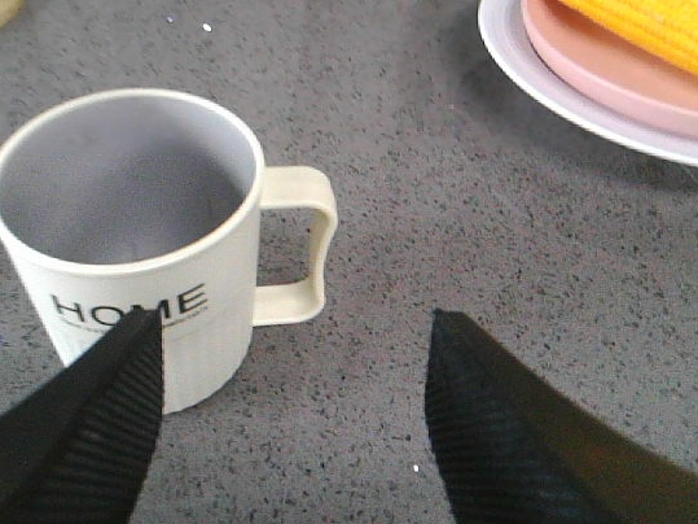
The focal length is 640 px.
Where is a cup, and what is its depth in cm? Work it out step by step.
Location: (124, 199)
Endpoints: (102, 92), (242, 360)
Size in pixels = sqrt((242 - 102)^2 + (360 - 92)^2) = 302 px
True size: about 11.4 cm
Depth = focal length * true size / size in pixels = 640 * 11.4 / 302 = 24.2 cm
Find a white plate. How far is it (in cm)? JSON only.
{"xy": [508, 43], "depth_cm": 36.6}
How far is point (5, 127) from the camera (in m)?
0.355
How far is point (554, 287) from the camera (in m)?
0.293
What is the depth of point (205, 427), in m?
0.243
